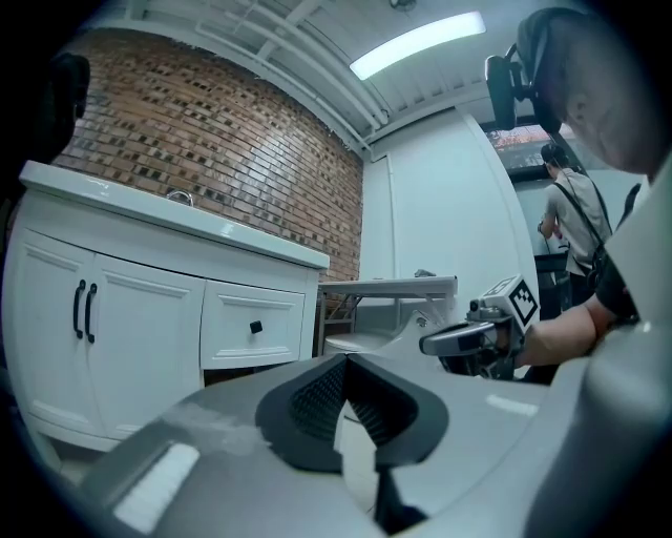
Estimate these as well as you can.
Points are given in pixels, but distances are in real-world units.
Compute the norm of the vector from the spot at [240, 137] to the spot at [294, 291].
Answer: around 1.070 meters
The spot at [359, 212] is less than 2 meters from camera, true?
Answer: yes
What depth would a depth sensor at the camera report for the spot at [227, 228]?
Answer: around 0.326 meters
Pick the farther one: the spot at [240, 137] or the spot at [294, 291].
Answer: the spot at [240, 137]
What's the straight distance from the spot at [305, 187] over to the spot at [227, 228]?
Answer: around 0.918 meters
